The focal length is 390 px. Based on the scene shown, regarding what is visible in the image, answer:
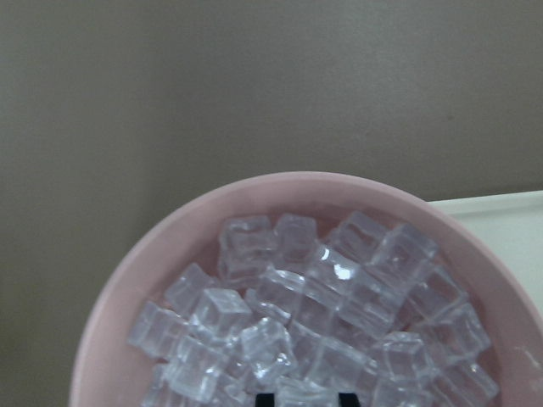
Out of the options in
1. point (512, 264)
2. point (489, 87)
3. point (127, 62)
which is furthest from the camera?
point (127, 62)

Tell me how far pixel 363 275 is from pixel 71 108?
10.21 inches

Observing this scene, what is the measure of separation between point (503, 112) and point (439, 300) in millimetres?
150

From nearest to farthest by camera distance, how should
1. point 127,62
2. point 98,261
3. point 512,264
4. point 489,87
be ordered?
point 512,264 < point 489,87 < point 98,261 < point 127,62

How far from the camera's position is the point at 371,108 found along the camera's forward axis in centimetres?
27.3

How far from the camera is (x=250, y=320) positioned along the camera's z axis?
0.201m

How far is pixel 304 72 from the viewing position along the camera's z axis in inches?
11.20

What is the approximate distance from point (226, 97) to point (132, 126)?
0.249ft

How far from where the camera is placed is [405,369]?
187mm

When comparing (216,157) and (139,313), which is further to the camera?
(216,157)

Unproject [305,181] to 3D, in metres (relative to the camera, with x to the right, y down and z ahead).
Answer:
(0.014, -0.009, 0.169)

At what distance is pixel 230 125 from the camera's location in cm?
28.7

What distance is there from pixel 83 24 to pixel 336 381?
0.324 metres

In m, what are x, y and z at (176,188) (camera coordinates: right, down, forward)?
(-0.071, -0.010, 0.287)

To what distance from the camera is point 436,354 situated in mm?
185

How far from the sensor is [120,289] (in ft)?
0.588

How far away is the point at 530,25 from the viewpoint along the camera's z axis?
0.870ft

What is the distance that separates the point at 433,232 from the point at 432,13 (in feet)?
0.607

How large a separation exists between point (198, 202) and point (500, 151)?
0.202 meters

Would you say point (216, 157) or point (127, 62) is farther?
point (127, 62)

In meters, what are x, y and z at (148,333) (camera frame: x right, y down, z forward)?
(-0.063, 0.067, 0.199)

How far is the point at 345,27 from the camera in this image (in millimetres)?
285

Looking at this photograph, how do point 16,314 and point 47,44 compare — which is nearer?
point 16,314
